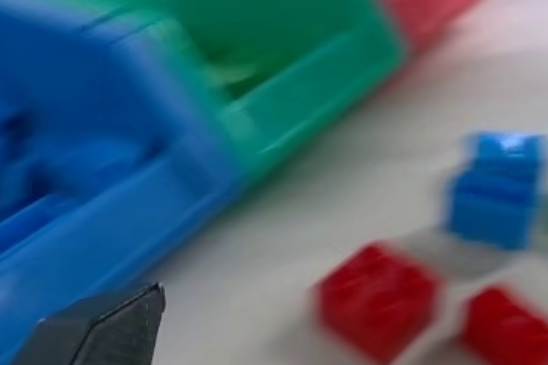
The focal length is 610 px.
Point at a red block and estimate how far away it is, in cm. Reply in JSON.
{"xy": [377, 302], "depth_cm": 20.8}
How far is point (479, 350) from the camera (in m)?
0.210
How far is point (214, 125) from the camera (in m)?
0.239
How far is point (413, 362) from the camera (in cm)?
21.3
